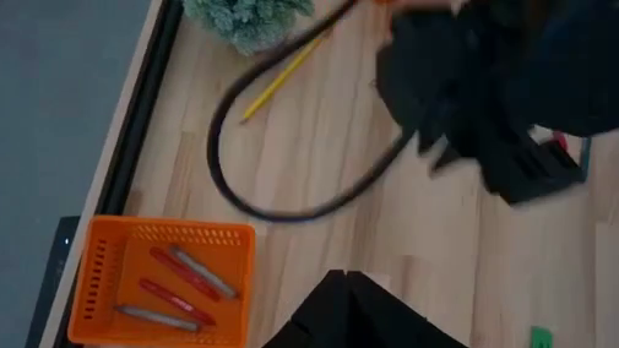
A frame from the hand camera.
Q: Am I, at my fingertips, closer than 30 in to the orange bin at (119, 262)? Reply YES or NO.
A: YES.
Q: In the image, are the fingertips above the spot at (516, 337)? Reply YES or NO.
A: YES.
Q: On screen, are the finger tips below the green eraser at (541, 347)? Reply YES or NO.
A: NO.
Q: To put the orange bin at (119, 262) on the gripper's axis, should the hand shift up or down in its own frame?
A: Down.
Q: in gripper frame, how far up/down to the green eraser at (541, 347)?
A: Down: 21.1 cm.
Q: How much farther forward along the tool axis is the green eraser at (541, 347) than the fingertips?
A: 25.4 cm.
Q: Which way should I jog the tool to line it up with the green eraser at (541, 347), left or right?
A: Right.
